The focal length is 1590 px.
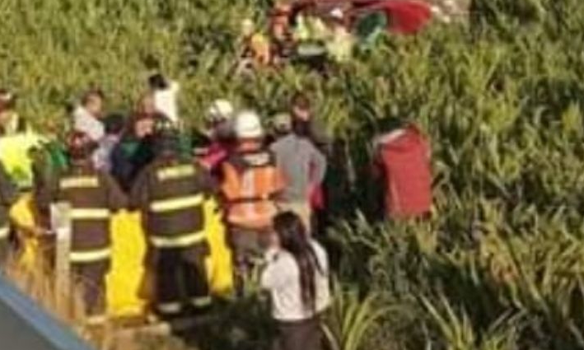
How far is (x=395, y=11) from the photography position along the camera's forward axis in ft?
73.0

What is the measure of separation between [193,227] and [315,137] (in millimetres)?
2060

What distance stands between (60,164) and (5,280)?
3967 mm

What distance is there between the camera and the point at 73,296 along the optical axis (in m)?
10.8

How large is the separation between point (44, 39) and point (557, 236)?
17841 millimetres

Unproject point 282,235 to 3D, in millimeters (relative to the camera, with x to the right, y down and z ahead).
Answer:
(-54, 328, 8717)

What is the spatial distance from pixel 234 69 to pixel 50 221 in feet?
30.1

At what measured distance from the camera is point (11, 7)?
99.5 feet

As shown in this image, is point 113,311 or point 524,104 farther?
point 524,104

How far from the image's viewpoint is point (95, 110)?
14.1 meters

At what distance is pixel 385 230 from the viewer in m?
11.1

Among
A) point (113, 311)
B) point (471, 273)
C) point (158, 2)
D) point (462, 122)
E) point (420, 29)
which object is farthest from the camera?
point (158, 2)

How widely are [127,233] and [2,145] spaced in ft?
6.91

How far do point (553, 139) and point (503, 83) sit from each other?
2890 millimetres

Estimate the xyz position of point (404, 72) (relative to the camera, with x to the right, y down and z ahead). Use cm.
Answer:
(115, -105, 1637)

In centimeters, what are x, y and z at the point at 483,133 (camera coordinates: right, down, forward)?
(157, -34, 1299)

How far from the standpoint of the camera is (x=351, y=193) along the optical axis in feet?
43.1

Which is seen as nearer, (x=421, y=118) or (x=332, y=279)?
(x=332, y=279)

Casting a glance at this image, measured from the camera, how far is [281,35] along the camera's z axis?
22438mm

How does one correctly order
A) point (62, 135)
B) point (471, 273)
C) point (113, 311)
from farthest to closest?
point (62, 135) → point (113, 311) → point (471, 273)

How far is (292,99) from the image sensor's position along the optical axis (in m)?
13.6

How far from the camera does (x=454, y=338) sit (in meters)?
8.45

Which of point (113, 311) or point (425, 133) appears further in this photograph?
point (425, 133)
